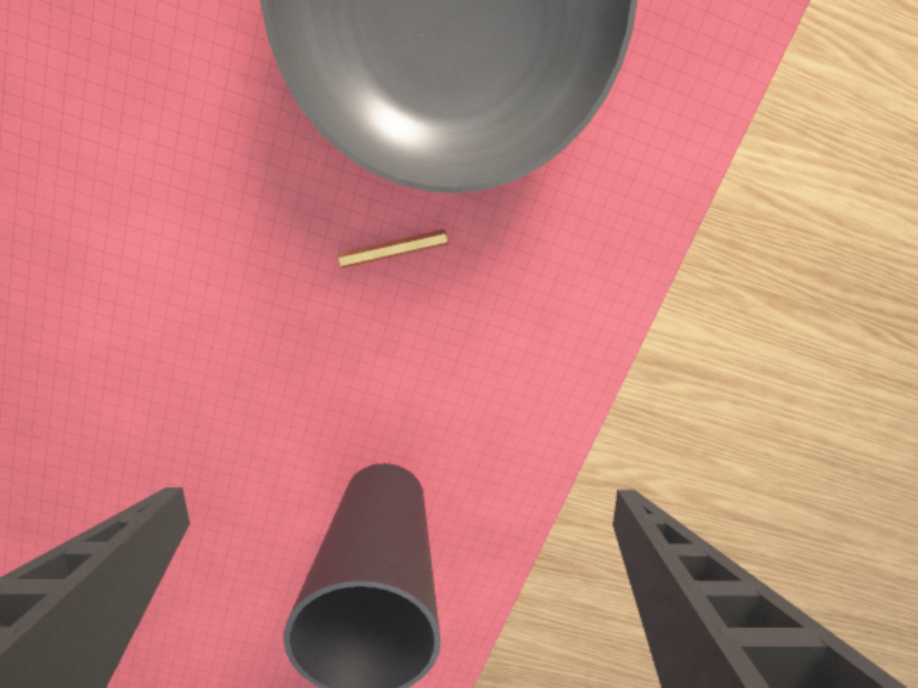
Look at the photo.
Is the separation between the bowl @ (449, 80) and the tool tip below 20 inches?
yep
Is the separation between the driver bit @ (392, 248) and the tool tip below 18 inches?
yep
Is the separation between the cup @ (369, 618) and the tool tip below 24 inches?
yep
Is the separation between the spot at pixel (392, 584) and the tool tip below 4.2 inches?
nope
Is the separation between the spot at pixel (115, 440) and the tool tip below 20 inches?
yep
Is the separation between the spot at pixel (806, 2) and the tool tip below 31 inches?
yep
